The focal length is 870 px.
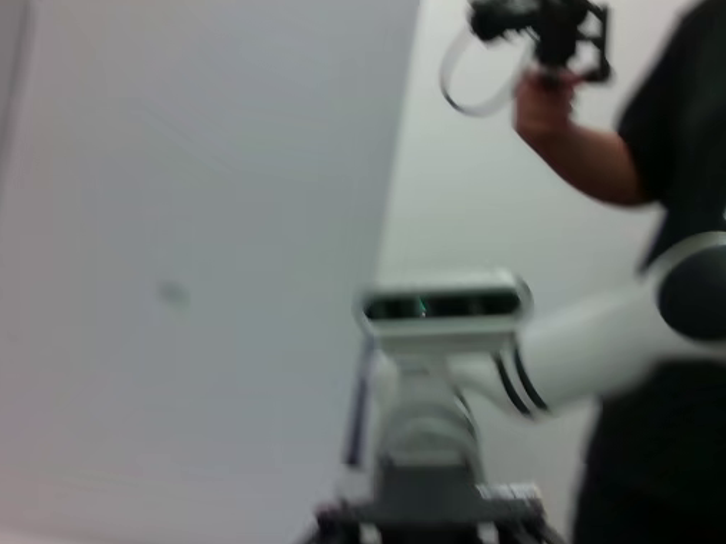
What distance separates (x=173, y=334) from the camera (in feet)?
2.942

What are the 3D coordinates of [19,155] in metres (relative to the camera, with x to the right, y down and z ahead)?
(-0.361, -0.123, 0.904)

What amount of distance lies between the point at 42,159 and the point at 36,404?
0.838ft

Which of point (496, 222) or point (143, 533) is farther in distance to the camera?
point (496, 222)

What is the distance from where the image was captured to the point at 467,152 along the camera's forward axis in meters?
1.841

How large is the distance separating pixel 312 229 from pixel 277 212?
0.137 feet

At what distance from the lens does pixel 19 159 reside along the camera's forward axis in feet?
2.966

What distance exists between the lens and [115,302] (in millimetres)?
897

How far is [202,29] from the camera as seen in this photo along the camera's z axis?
917 millimetres

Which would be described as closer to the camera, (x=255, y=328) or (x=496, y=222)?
(x=255, y=328)

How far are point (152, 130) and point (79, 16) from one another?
145 mm

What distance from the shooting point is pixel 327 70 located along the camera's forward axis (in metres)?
0.919

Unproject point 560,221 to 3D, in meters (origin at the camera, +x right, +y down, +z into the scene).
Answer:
(0.408, -0.106, 1.833)

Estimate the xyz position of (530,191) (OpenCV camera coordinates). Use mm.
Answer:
(347, -169, 1836)

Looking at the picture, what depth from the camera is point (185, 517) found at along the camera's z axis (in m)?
0.883

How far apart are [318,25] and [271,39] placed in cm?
5.2

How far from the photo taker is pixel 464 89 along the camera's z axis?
1841mm

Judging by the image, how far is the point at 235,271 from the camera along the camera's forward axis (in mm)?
902

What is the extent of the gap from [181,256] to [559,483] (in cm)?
123.6

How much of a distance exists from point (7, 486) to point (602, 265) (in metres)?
1.287

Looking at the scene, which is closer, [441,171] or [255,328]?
[255,328]
